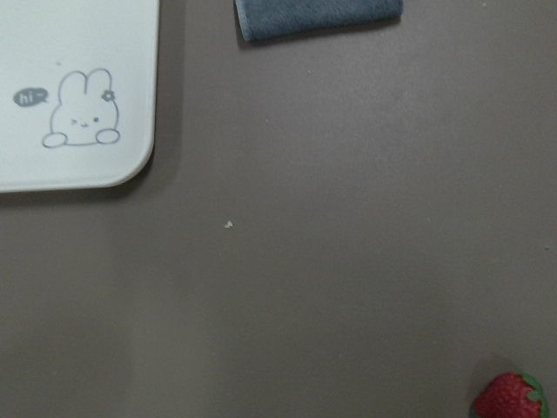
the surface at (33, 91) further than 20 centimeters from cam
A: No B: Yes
B
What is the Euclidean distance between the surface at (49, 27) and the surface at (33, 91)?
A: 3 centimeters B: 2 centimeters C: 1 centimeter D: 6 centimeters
D
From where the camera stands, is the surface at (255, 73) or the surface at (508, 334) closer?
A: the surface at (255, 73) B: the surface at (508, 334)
B
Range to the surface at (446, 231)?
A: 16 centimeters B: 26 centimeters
B
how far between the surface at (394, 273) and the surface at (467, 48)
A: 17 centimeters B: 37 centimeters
A
